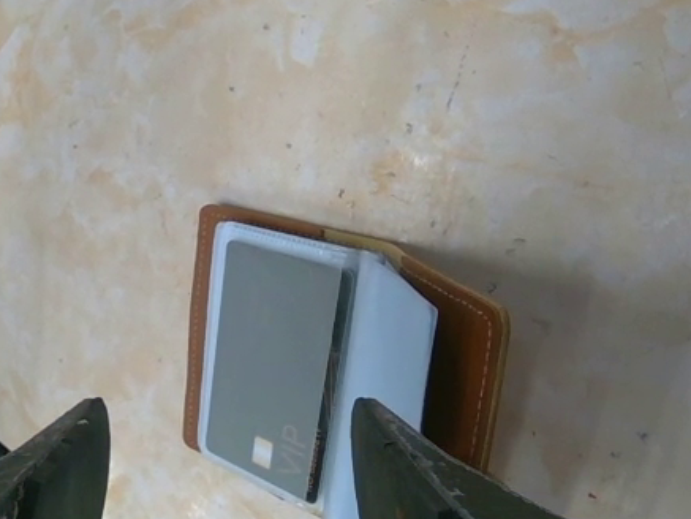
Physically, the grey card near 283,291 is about 8cm in length.
